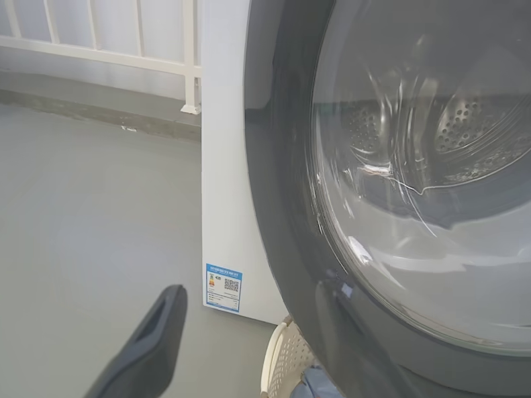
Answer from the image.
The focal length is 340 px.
> check: width of the blue label at (224, 286) < 3 centimeters? Yes or no?
no
> Which lies at the greater depth: the blue label at (224, 286) or the white railing at (66, 50)?
the white railing
> How far away from the viewer does the basket at (272, 356) sit?
43.2 centimeters
> Estimate the true distance between the white railing at (66, 50) and the blue label at (224, 286).
114.8 centimeters
